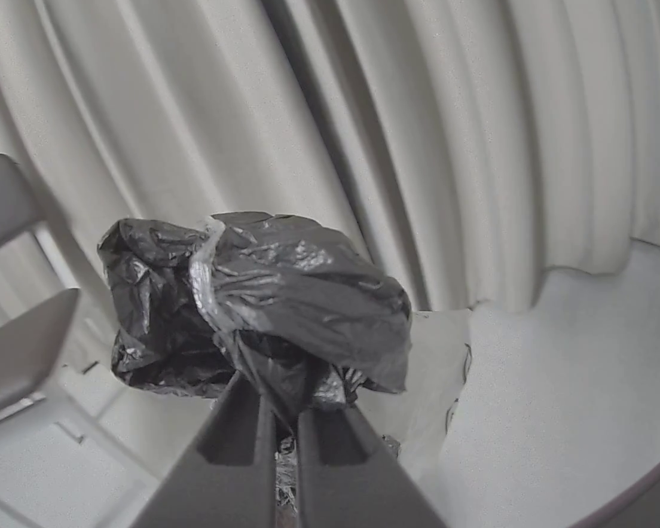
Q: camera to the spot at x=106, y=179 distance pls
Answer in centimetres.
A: Somewhere near 59.6cm.
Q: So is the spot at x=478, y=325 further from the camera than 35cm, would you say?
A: Yes.
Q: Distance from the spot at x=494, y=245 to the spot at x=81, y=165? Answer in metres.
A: Looks like 0.934m.
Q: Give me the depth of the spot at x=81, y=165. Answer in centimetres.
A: Close to 54.6cm.
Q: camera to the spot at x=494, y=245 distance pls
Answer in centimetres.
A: 62.2cm or so.
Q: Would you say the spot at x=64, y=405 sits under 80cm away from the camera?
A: Yes.
